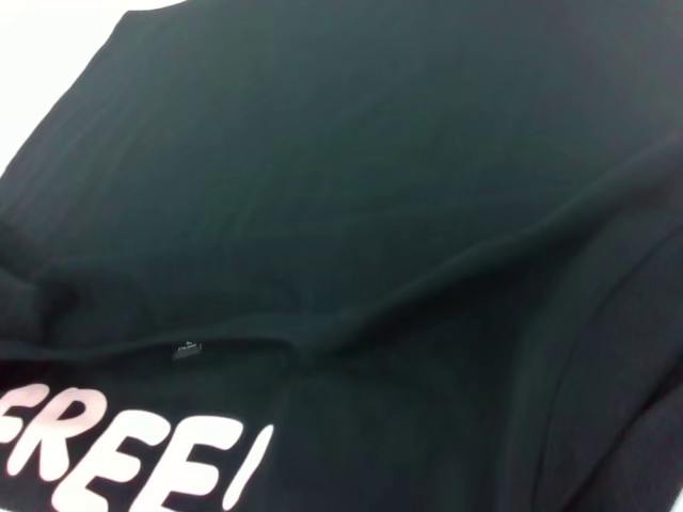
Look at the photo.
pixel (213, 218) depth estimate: 379 millimeters
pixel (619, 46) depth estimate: 338 millimeters
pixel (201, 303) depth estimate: 335 millimeters
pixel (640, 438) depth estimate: 218 millimeters
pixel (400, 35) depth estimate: 428 millimeters
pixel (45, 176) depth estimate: 497 millimeters
